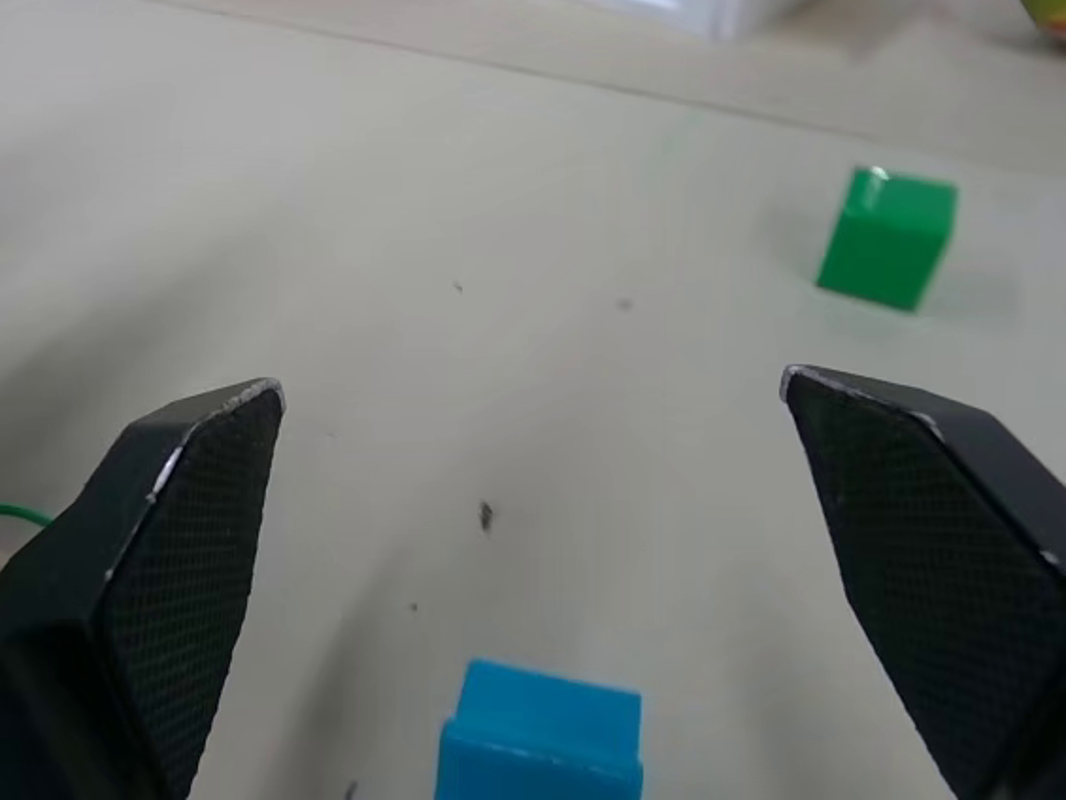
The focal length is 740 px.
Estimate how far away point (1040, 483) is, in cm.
6.5
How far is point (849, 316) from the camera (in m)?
0.214
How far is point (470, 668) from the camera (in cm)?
10.9
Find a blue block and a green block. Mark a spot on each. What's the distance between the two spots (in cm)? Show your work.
Blue block: pixel (531, 734), depth: about 9.9 cm
Green block: pixel (891, 234), depth: about 20.8 cm
Gap across the image: about 14.1 cm
Depth gap = 20.8 - 9.9 = 10.9 cm
Distance = sqrt(gap across the image^2 + depth gap^2) = sqrt(14.1^2 + 10.9^2) = 17.8 cm
